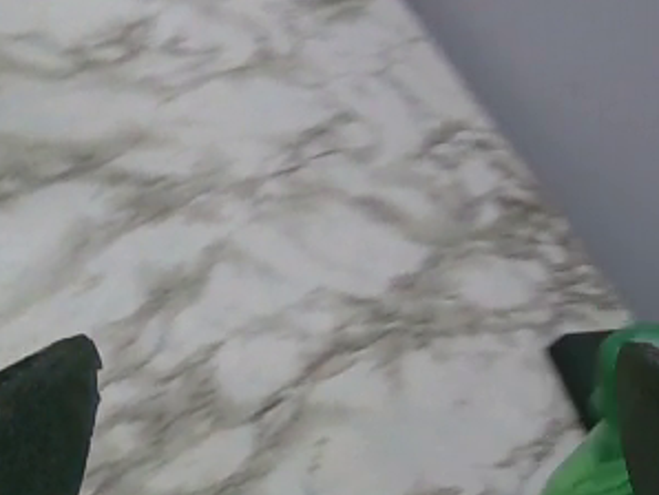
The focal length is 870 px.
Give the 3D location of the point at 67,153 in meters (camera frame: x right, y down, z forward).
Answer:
(-0.167, -0.060, 0.568)

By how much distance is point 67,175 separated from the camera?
55.7 centimetres

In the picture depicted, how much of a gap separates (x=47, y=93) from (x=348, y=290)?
0.242m

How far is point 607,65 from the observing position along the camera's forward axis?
2.579 ft

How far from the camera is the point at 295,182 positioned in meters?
0.655

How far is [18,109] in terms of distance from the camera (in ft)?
1.868

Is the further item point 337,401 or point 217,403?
point 337,401

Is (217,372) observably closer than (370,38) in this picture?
Yes

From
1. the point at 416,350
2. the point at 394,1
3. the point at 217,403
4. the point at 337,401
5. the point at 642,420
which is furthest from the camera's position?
the point at 394,1

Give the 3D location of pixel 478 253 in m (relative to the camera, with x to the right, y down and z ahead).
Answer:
(0.124, 0.005, 0.713)

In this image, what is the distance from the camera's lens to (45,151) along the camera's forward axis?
56.0 cm

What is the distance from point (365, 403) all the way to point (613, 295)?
0.321m

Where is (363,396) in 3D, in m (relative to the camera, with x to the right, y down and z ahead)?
(0.023, 0.097, 0.566)

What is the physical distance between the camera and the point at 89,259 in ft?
1.729

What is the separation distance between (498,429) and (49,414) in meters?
0.513

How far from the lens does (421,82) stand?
0.825 metres

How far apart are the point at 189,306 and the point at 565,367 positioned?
302 mm

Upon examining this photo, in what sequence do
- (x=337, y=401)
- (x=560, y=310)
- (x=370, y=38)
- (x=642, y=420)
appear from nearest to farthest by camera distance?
(x=642, y=420) < (x=337, y=401) < (x=560, y=310) < (x=370, y=38)

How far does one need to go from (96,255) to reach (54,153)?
0.079 meters

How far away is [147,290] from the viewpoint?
0.534 m

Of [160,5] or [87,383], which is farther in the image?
[160,5]

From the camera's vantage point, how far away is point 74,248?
52.7 centimetres

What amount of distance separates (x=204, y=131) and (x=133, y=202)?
3.77 inches
